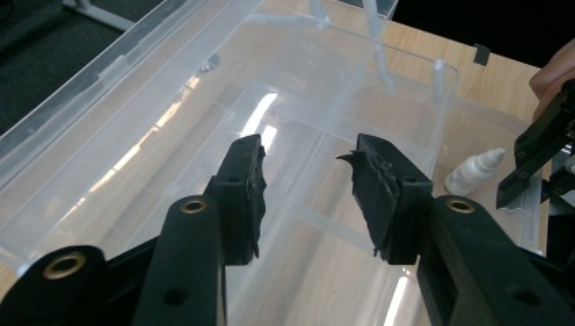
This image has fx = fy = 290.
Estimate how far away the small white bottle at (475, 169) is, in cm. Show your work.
Real size ~ 2.8 cm
Endpoints: (467, 159), (483, 180)
Apparent size = sqrt((483 - 467)**2 + (180 - 159)**2) = 26 px
Depth = focal length * real size / apparent size = 290 * 2.8 / 26 = 31.2 cm
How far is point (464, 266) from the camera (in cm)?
5.7
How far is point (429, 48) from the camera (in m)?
0.494
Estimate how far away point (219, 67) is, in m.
0.461
